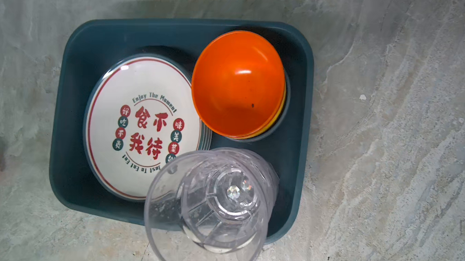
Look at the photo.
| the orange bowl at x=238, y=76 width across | 0.112 meters |
